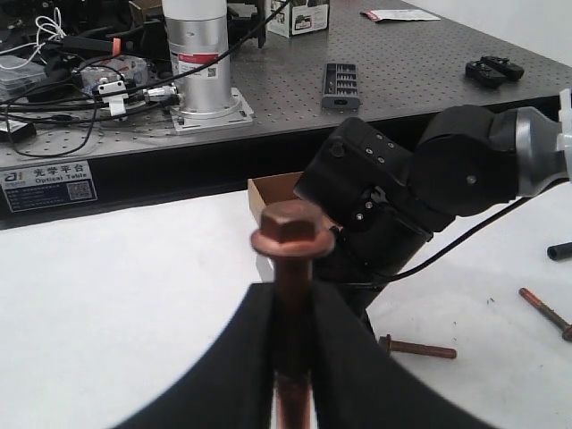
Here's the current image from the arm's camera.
depth to the spot at pixel (116,190): 67 centimetres
depth of the spot at pixel (423,325): 46 centimetres
the spot at pixel (185,365) vs the upright copper-coloured bolt at (291,239) depth delta: 32 centimetres
estimated depth of the spot at pixel (386,357): 8 centimetres
the spot at pixel (146,201) range from camera: 65 centimetres
